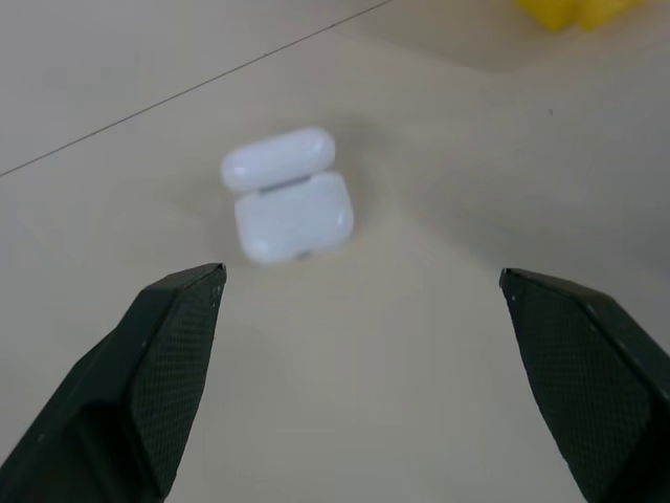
d(the spot at column 252, row 208, the white case at column 288, row 199): 1.7 centimetres.
nearest to cam (the spot at column 163, row 355|the spot at column 299, row 232): The spot at column 163, row 355.
range to the white case at column 288, row 199: 19.6 centimetres.
the spot at column 267, row 211 camera distance: 19.5 centimetres.
the spot at column 523, row 287 z-depth: 9.2 centimetres.
the spot at column 531, row 337 distance to camera: 8.8 centimetres.
depth of the spot at column 252, row 208: 19.6 centimetres.
the spot at column 526, row 350 depth value: 9.1 centimetres.
